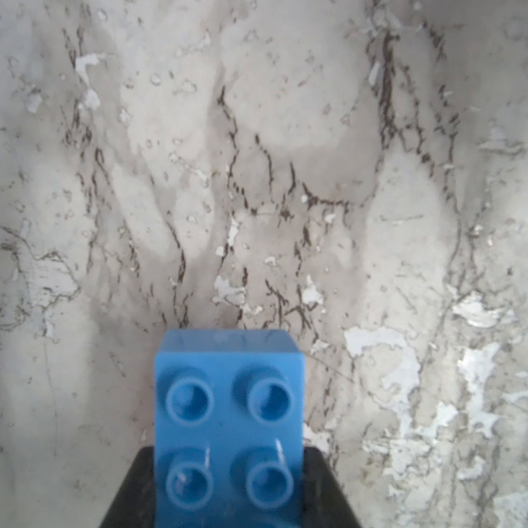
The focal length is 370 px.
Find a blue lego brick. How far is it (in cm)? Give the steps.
Location: (228, 417)
Edge pixels: (154, 454), (302, 454)
Apparent span = 302 - 154 = 148 px
Actual span ≈ 3.1 cm
Distance from the camera = focal length * actual span / apparent span = 370 * 3.1 / 148 = 7.8 cm
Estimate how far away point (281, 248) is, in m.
0.116
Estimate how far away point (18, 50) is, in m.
0.117
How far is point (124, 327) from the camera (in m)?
0.121
